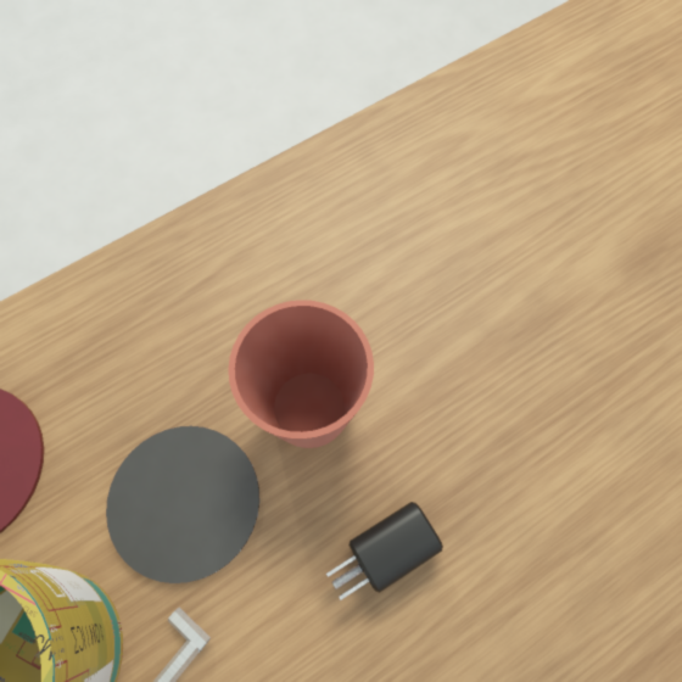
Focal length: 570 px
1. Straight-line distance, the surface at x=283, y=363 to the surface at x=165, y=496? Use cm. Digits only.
10
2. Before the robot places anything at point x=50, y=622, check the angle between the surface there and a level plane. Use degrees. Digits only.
89
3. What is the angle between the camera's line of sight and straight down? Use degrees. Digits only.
21
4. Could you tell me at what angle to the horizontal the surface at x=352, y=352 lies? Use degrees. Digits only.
83
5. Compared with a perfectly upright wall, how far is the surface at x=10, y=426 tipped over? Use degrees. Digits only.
90
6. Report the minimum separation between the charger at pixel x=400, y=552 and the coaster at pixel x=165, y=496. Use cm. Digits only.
5
